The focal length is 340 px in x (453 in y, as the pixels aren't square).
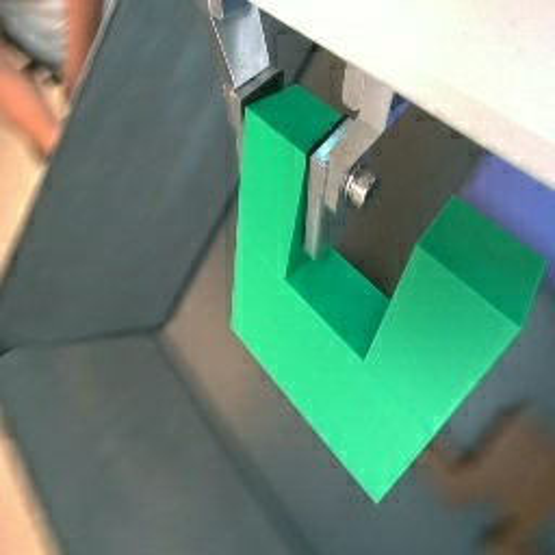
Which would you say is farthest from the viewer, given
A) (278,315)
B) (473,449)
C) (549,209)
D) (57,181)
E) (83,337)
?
(83,337)

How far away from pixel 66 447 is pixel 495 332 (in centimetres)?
49.2

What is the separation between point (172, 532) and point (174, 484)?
4.1 cm

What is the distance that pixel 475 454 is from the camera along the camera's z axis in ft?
1.111

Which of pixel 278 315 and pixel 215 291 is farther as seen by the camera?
pixel 215 291

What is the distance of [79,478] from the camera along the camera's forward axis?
41.5cm

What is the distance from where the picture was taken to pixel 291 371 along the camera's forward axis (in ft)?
0.519

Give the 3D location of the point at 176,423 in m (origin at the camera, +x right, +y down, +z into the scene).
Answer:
(-0.131, 0.152, 0.465)

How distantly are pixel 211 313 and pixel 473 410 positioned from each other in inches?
13.22

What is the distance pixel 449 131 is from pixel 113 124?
0.403 metres

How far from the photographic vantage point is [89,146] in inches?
16.79

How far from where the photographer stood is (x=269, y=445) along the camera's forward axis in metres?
0.442

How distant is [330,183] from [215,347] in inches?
15.66

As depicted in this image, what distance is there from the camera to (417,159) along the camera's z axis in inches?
15.32

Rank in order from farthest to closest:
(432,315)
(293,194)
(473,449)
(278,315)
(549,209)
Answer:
(473,449) → (549,209) → (278,315) → (293,194) → (432,315)

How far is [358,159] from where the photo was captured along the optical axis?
105 mm

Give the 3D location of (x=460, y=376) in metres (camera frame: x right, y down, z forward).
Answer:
(0.056, 0.022, 0.100)

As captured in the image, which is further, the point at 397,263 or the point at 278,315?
the point at 397,263

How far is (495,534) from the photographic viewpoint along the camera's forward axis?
31.8cm

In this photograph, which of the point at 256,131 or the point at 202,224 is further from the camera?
the point at 202,224

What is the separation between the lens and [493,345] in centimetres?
9.1

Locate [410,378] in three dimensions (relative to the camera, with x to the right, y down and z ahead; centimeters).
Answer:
(4.7, 2.5, 11.2)

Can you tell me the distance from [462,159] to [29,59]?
1.012 meters
